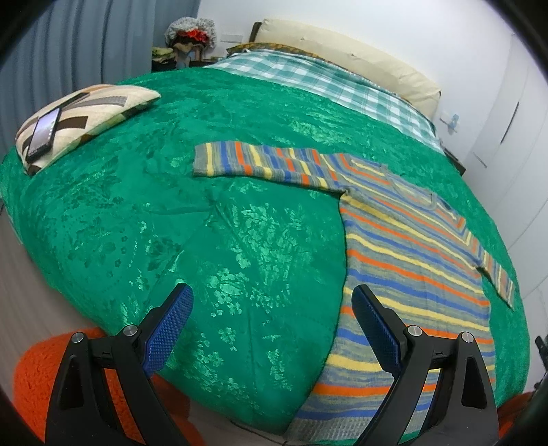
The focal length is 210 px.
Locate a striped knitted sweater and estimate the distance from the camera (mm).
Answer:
(410, 261), 259 mm

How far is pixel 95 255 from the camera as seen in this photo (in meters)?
0.155

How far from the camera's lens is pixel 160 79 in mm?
685

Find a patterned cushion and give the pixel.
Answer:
[86, 117]

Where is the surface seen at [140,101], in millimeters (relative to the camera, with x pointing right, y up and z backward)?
(-325, 310, -380)

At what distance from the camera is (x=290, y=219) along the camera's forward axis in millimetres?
261

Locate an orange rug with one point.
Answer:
[38, 374]

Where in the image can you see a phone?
[43,134]

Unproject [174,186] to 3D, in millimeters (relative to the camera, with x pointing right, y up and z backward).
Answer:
(-129, 54, -258)

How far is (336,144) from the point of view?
47.8 cm

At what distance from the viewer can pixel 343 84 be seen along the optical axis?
1177 mm

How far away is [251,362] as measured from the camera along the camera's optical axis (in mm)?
141

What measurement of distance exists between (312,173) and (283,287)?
21.6 cm

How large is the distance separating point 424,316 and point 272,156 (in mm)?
340

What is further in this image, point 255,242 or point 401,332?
point 255,242

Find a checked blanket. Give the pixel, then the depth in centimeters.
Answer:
(308, 82), 111.9 centimeters

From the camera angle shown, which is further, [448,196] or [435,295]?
[448,196]

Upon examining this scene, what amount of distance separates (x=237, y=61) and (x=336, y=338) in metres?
1.669

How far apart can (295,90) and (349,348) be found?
106.9 cm

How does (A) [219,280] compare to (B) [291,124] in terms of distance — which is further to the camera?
(B) [291,124]

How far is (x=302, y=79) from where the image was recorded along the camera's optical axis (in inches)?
44.64

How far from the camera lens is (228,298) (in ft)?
0.569

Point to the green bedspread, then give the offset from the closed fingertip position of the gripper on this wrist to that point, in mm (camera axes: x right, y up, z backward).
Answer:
(206, 240), offset (-67, 20, -81)
